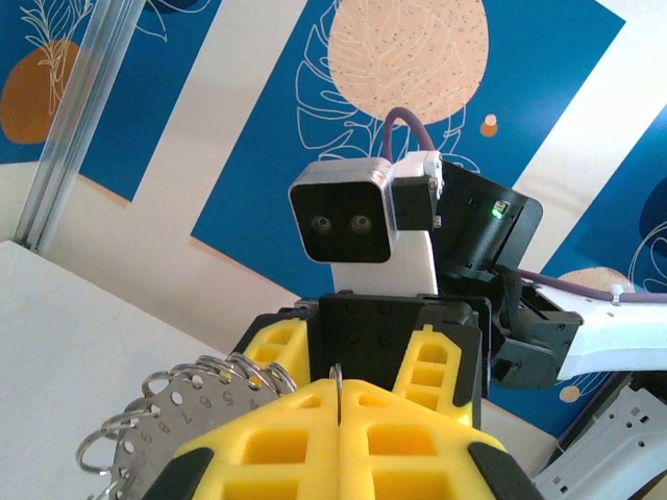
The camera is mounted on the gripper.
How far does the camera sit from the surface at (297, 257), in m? 0.697
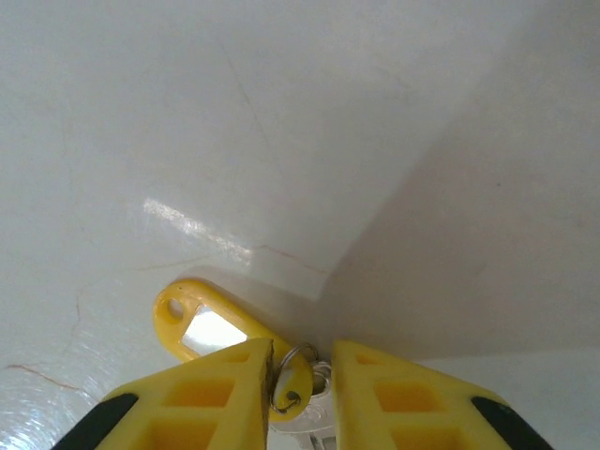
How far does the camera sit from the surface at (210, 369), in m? 0.074
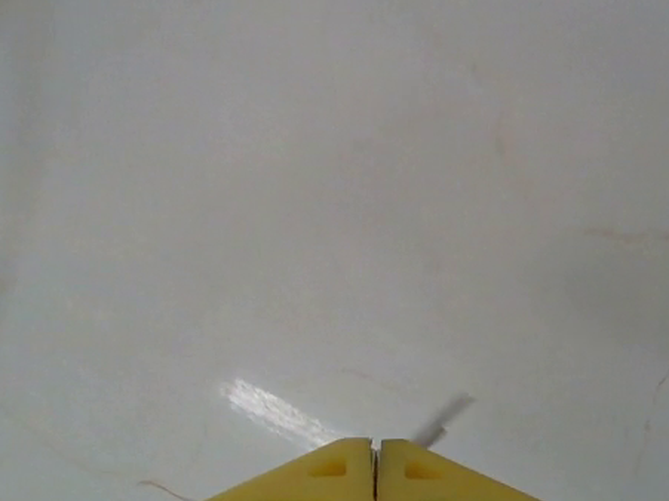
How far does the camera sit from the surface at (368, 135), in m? 0.201
